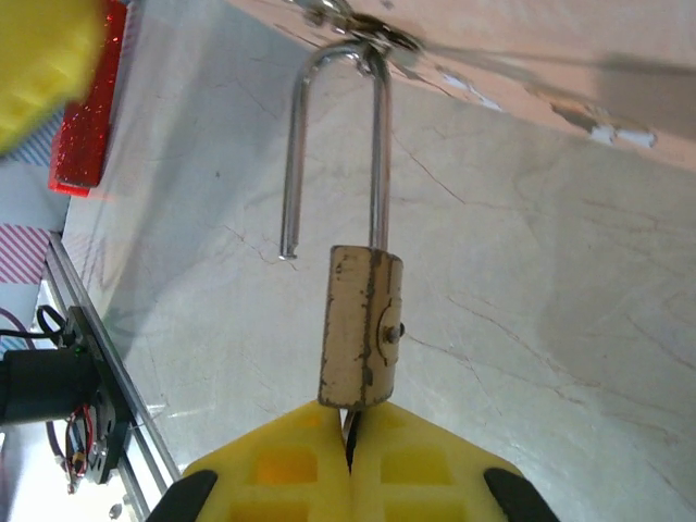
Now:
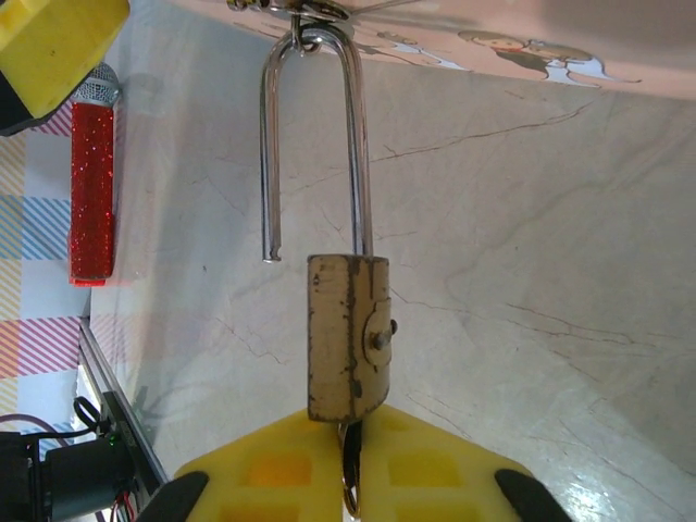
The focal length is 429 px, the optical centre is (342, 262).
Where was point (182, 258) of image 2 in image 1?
[190, 165]
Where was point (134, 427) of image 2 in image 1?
[102, 343]
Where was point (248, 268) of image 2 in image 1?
[273, 173]
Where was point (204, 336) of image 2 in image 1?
[206, 245]
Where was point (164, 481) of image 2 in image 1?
[132, 395]
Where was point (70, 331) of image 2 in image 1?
[37, 242]
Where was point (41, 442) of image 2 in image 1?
[3, 338]
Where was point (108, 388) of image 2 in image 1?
[75, 303]
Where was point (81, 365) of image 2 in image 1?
[44, 280]
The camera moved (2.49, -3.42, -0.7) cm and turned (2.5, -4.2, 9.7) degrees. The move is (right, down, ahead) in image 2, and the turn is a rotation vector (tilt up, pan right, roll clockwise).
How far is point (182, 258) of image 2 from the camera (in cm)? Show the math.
In image 1: (190, 165)
Lens distortion: small
Without the rotation = (190, 165) rotated by (-2.5, 4.2, -9.7) degrees = (213, 210)
Shift in y = 210 − 258 = -48 px
Pixels from centre = 210 − 262 = -52 px
Depth = (focal length × move down − pixels from centre × move ahead) / shift = (429 × (-3.42) − (-52) × (-0.7)) / (-48) = (-1467.18 − 36.4) / (-48) = -1503.58 / (-48) = 31.3 cm
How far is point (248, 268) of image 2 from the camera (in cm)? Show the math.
In image 1: (273, 173)
Lens distortion: small
Without the rotation = (273, 173) rotated by (-2.5, 4.2, -9.7) degrees = (293, 203)
Shift in y = 203 − 268 = -65 px
Pixels from centre = 203 − 262 = -59 px
Depth = (focal length × move down − pixels from centre × move ahead) / shift = (429 × (-3.42) − (-59) × (-0.7)) / (-65) = (-1467.18 − 41.3) / (-65) = -1508.48 / (-65) = 23.2 cm
